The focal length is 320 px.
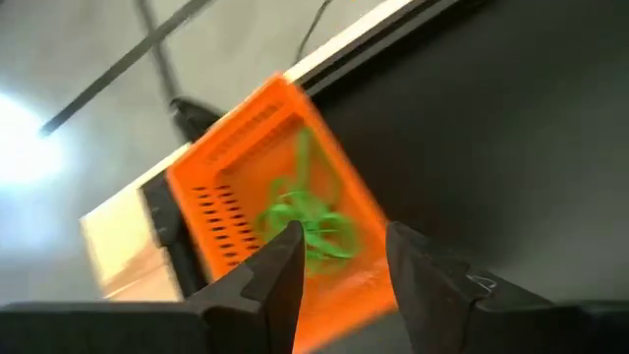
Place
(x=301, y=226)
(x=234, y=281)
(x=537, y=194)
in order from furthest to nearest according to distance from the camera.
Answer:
(x=537, y=194)
(x=301, y=226)
(x=234, y=281)

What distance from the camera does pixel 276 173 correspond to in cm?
26.3

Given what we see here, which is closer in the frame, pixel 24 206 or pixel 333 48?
pixel 333 48

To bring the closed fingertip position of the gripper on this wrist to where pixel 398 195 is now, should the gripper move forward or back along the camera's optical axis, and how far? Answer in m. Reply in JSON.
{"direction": "forward", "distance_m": 0.124}

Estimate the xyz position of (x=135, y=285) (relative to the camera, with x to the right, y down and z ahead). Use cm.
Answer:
(-18.6, 10.7, 32.1)

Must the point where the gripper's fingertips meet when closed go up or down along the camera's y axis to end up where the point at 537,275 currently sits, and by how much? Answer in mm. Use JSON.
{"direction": "down", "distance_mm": 41}

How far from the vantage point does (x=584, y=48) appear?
0.649 feet

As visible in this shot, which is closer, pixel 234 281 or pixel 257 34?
pixel 234 281

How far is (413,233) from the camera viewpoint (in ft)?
0.309

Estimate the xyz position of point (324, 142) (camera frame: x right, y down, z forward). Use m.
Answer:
(0.005, -0.024, 0.196)

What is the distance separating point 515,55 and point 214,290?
239 millimetres

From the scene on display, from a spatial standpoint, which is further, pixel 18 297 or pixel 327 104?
pixel 18 297

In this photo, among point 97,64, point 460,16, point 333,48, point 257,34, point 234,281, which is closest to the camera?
point 234,281

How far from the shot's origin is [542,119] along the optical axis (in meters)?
0.203

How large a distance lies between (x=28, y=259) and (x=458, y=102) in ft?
7.469

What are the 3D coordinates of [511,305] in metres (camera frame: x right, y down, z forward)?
(0.034, 0.022, 0.055)

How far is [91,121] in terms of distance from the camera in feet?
5.176

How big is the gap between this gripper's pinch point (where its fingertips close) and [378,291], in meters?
0.113

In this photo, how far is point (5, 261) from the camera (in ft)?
5.845

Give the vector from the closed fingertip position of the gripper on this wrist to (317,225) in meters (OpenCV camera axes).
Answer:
(-0.010, 0.015, 0.130)

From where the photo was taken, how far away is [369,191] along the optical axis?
0.242 metres

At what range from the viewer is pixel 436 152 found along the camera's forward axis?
226mm

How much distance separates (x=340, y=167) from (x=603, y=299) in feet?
0.567

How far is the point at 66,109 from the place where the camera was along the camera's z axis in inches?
65.39

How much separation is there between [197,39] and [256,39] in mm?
304

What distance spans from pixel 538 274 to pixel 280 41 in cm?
118.5

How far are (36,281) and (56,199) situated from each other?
454 mm
